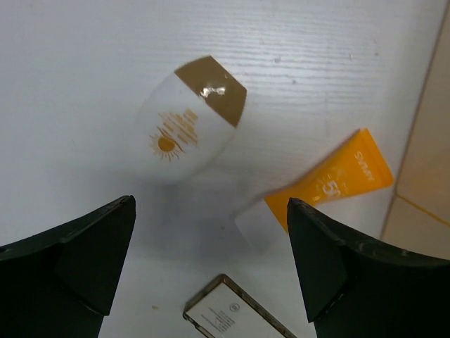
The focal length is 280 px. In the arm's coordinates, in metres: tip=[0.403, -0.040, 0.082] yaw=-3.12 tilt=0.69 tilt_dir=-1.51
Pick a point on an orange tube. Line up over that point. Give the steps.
Orange tube: at (355, 169)
Spot straight below the gripper: (215, 175)
Gap right in the image ≈ 0.099 m
Gap up in the image ≈ 0.010 m
Image right, in the arm's axes = (cos(yaw), sin(yaw)) = (cos(-3.12), sin(-3.12)) = (-1.000, -0.022)
Image up, in the arm's axes = (-sin(yaw), cos(yaw)) = (0.022, -1.000)
Move = gap right * image right + gap up * image up = 0.099 * (-1.000, -0.022) + 0.010 * (0.022, -1.000) = (-0.099, -0.012) m
New position = tip + move = (0.403, -0.040) + (-0.099, -0.012) = (0.304, -0.052) m
Length of the move = sqrt((-0.099)^2 + (-0.012)^2) = 0.100 m
Lined up before moving (within 0.02 m)? 0.100 >= 0.02, so no
